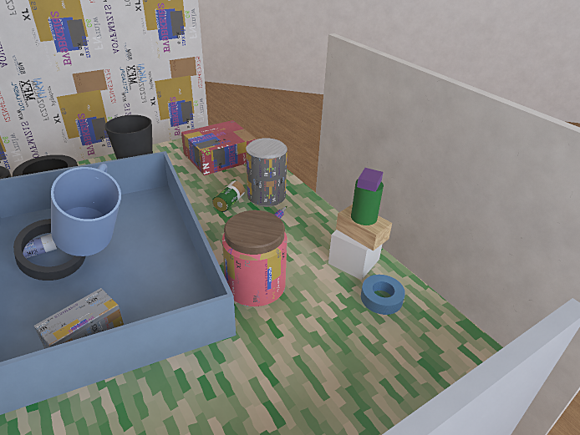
From where this photo was taken, how far away is the surface at x=273, y=134? Round it. -> 266 cm
camera to the surface at x=195, y=158 distance pls
Round it. -> 91 cm
Please estimate how far the mug at x=87, y=203 lies from the box at x=80, y=320. Round it. -> 22 cm
Under 60 cm from the camera, the surface at x=368, y=104? -> No
Is the camera closer to the box at x=80, y=320 than to the mug at x=87, y=203? -> Yes
What is the depth value of the block at x=369, y=179? Round it. -> 60 cm
Of the surface at x=373, y=56 and the surface at x=180, y=123, which lies nearer to the camera? -> The surface at x=373, y=56
